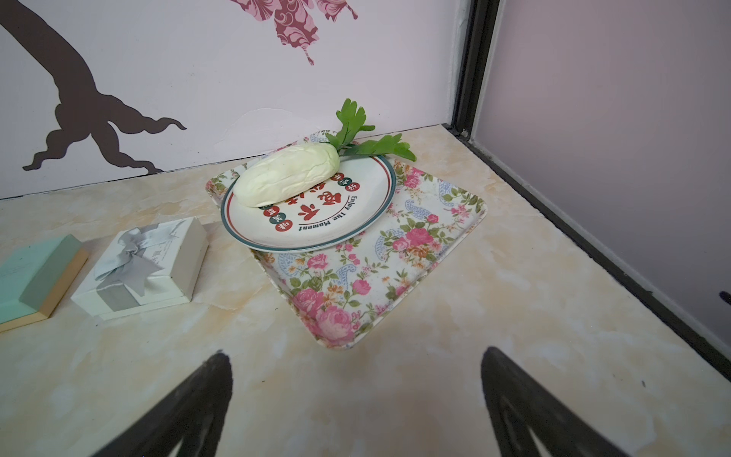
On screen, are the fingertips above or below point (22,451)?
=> above
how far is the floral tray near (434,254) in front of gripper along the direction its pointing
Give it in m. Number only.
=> 0.147
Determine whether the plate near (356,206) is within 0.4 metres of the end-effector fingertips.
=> yes
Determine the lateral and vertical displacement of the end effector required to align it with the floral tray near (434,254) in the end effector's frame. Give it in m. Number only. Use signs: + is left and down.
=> (-0.075, +0.051)
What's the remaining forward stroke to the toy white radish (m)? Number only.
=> 0.221
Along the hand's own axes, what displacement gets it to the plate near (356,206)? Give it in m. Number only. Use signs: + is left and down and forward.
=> (+0.001, +0.032, +0.209)
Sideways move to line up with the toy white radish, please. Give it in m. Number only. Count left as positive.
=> +0.084
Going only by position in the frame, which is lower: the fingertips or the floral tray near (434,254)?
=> the fingertips
